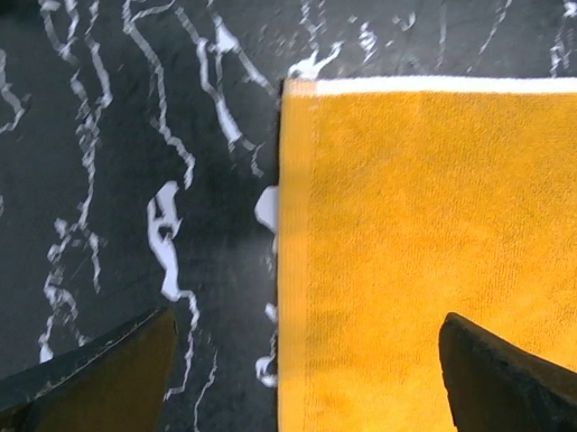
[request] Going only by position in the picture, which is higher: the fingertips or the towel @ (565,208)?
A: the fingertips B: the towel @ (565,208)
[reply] B
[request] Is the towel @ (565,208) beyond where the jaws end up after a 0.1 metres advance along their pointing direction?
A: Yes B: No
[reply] B
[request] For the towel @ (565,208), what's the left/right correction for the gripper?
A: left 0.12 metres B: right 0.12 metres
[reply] B
